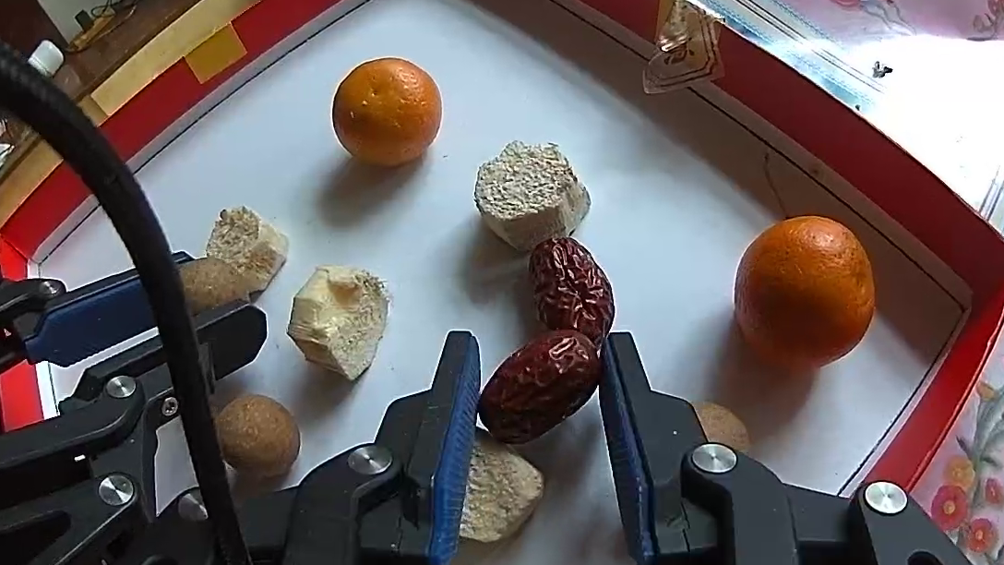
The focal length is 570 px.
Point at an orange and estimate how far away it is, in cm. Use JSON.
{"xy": [388, 104], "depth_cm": 15.7}
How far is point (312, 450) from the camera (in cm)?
13.1
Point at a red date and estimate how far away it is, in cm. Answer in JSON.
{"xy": [553, 370], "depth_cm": 11.1}
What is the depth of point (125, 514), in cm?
6.2
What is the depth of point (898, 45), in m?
0.189
